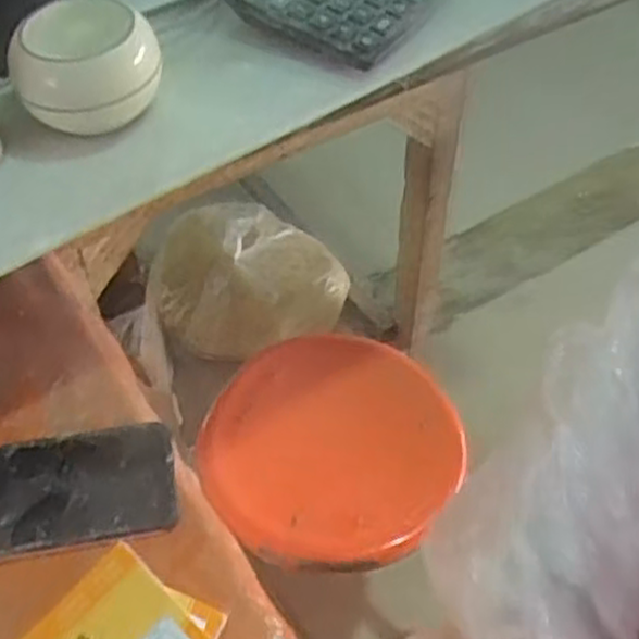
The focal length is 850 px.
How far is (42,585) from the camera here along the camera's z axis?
51.3cm

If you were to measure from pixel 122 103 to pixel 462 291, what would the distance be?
1.435 meters

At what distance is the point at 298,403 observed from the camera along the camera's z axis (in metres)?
0.984

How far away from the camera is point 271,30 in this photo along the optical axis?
1.891ft

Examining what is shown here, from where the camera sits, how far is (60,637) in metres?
0.481

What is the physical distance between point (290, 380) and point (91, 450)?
0.465 metres

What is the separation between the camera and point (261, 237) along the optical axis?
1.406m

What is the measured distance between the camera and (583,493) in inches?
13.65

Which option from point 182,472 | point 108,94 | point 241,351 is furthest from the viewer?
point 241,351

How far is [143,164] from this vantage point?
518 millimetres

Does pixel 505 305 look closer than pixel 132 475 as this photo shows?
No

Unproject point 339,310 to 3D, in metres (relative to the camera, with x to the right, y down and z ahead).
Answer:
(0.032, -0.015, 1.388)

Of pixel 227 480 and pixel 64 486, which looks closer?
pixel 64 486

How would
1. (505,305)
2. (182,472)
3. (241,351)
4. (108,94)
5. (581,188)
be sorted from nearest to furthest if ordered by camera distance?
1. (108,94)
2. (182,472)
3. (241,351)
4. (505,305)
5. (581,188)

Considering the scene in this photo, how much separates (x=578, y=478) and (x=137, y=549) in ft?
0.923

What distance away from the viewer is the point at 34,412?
23.24 inches

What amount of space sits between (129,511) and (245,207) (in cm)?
96.9

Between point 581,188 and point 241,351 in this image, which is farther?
point 581,188

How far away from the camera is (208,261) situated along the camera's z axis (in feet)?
4.488

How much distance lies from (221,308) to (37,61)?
2.949 feet

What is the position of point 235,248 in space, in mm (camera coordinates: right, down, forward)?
(-139, -117, 1385)

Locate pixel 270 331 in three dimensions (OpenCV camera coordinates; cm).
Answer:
(-8.1, 2.0, 138.7)

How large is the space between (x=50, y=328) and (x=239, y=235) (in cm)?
77.9
